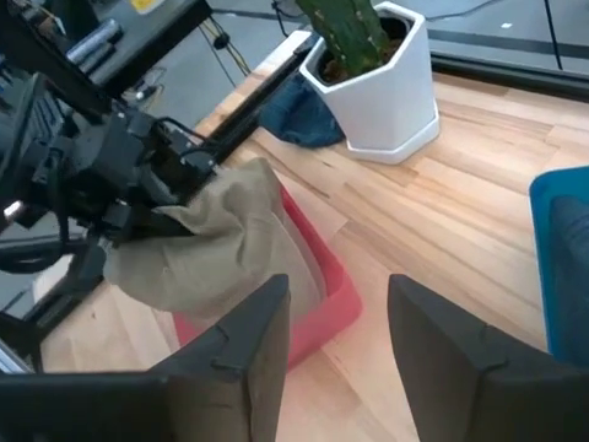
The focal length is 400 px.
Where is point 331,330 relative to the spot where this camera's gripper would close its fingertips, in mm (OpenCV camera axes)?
(24, 90, 288)

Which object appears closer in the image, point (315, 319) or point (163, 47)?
point (315, 319)

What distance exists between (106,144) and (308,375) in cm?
28.1

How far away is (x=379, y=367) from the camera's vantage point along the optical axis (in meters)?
0.369

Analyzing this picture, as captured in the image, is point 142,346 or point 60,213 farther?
point 142,346

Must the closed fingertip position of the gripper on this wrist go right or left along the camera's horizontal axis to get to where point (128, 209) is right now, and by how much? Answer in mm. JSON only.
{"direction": "left", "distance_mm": 157}

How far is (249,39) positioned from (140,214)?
3.225 m

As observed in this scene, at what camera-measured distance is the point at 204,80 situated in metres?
3.175

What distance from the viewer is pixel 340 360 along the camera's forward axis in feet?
1.286

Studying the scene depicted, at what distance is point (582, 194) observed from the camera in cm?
31.9

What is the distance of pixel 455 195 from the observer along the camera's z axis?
434mm

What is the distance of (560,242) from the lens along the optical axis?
0.984 ft

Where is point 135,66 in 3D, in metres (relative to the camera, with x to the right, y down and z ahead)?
(-0.357, -0.347, 0.906)

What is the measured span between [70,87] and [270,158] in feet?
0.962

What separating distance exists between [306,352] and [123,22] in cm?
101.5

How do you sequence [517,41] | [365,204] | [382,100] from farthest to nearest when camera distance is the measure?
1. [517,41]
2. [365,204]
3. [382,100]

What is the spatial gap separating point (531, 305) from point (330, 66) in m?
0.336

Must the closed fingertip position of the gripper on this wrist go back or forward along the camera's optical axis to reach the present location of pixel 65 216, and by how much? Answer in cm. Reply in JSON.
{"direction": "forward", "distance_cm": 21.3}

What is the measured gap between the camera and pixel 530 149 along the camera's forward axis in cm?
42.2

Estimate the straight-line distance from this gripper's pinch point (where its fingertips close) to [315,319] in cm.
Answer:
26.8

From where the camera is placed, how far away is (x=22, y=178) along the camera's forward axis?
0.307m

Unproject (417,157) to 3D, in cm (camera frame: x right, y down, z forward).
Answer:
(15.4, -7.9, 49.3)

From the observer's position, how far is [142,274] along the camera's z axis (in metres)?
0.389

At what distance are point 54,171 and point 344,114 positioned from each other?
0.296 m

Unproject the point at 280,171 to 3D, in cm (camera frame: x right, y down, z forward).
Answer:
(-2.1, -7.6, 61.4)

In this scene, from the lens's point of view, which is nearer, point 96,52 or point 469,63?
point 469,63

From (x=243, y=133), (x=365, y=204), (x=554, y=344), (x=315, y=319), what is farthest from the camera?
(x=243, y=133)
